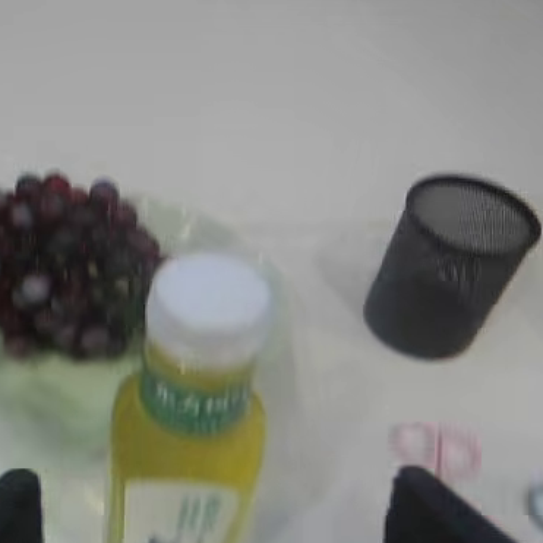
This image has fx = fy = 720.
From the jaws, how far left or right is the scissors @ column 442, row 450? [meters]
0.143 m to the right
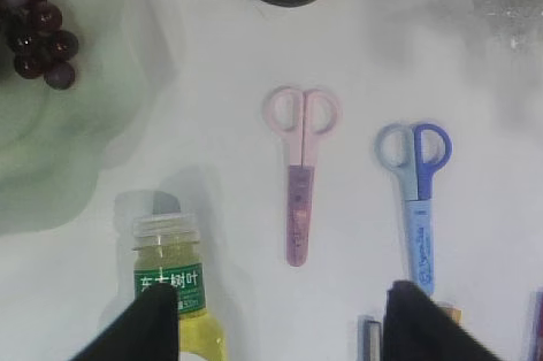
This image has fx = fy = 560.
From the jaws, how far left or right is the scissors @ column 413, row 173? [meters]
0.096 m to the right
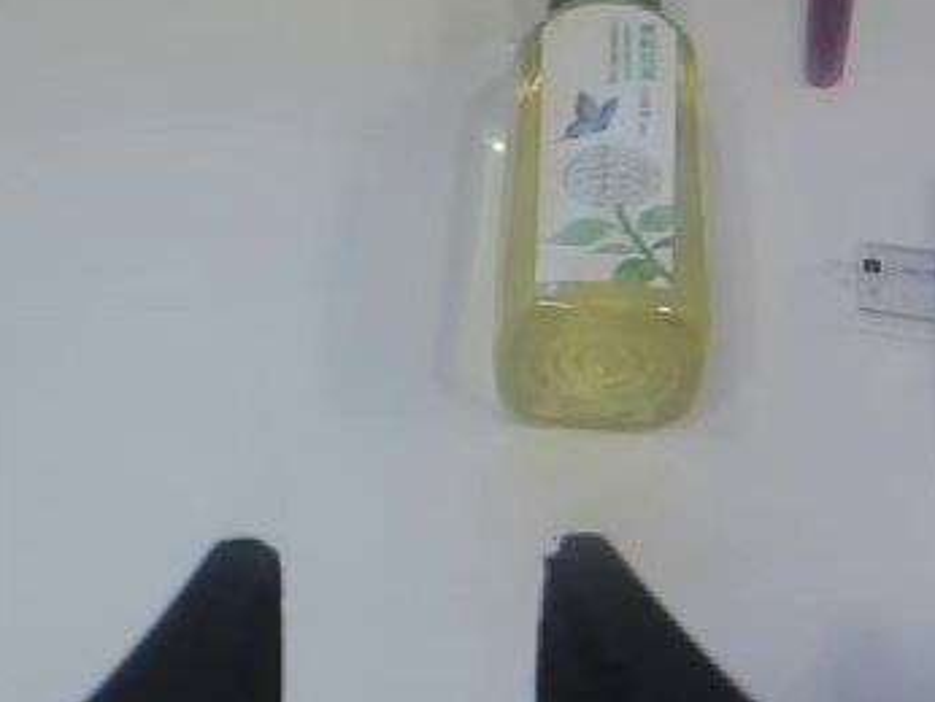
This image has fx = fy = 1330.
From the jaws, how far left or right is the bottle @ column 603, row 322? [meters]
0.056 m to the right
